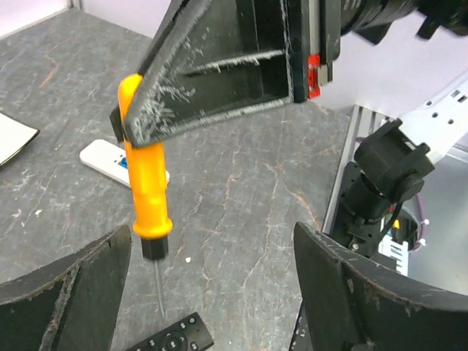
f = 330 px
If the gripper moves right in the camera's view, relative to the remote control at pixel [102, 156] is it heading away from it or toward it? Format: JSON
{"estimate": "away from it"}
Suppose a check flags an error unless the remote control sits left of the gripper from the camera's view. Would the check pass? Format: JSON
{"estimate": "yes"}
